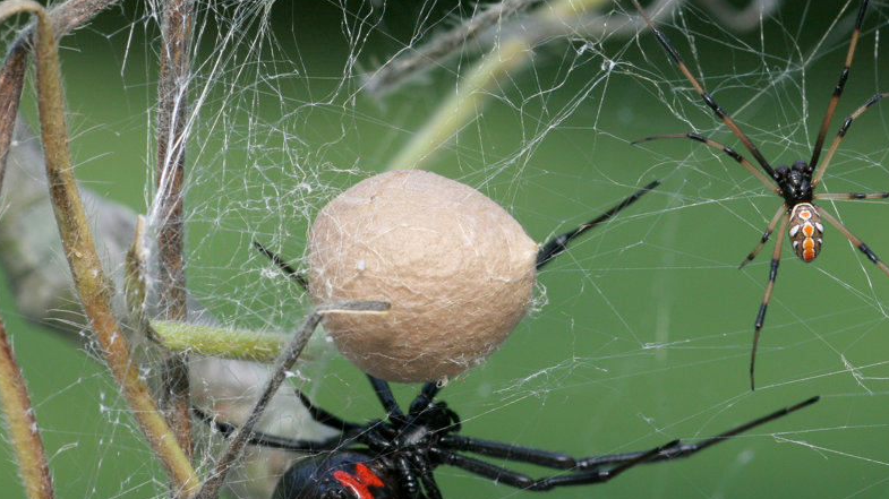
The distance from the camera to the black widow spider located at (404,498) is 7.9 cm.
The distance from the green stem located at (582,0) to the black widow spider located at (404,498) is 3.1 cm.
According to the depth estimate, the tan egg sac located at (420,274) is 6.2 cm from the camera.
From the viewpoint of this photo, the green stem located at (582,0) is 7.9 cm away.
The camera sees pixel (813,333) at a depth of 8.1 cm.
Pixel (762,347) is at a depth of 7.9 cm.
